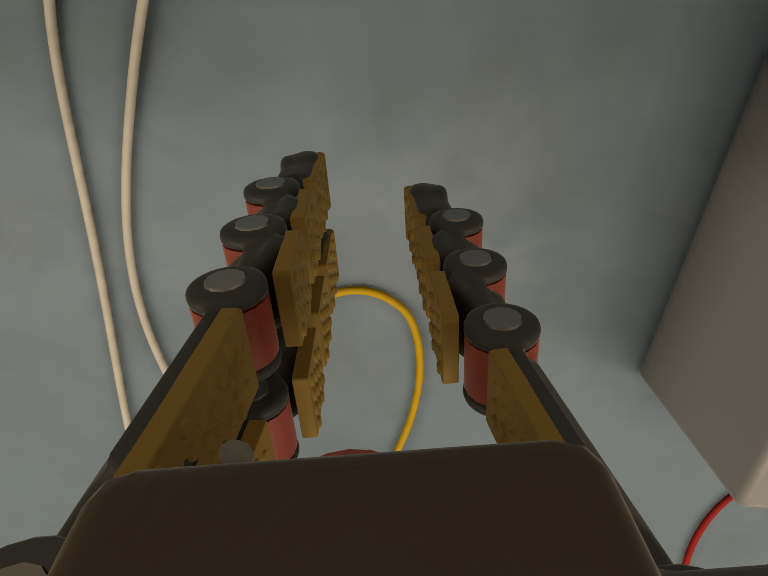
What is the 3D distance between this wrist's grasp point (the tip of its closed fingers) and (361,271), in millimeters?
103

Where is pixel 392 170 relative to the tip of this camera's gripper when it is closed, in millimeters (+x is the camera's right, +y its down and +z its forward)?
(8, -38, 81)

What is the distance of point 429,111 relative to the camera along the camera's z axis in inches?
9.40

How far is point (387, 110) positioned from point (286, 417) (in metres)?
0.160

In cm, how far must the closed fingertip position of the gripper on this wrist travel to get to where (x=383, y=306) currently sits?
11.4

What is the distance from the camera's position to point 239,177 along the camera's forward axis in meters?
0.248

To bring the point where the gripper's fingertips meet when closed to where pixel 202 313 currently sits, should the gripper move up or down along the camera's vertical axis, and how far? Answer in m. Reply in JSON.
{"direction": "down", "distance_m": 0.019}

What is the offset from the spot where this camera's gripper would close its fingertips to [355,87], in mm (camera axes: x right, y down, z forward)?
(-7, -69, 65)

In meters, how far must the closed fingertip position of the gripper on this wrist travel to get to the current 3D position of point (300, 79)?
0.100

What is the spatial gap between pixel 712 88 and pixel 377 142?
144mm

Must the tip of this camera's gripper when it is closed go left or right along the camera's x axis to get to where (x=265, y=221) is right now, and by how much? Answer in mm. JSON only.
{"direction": "left", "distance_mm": 22}

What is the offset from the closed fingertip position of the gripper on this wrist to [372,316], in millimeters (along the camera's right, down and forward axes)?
(-1, 29, 114)

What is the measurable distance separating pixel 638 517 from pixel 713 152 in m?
0.227

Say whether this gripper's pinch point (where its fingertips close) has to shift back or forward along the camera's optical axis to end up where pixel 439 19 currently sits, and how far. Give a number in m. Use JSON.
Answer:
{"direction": "forward", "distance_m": 0.055}

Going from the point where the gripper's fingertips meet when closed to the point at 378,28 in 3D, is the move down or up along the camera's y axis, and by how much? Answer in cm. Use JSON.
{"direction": "up", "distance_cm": 8.9}

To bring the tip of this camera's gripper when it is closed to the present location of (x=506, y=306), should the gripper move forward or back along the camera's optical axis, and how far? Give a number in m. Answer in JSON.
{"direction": "back", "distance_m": 0.054}

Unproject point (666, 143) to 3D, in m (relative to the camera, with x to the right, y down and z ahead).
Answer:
(0.125, -0.064, 0.248)

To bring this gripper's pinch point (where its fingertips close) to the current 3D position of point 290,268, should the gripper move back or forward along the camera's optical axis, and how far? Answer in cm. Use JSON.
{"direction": "back", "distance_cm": 6.0}

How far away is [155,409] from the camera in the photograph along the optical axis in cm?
7.6

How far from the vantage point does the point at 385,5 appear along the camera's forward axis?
22.0 centimetres
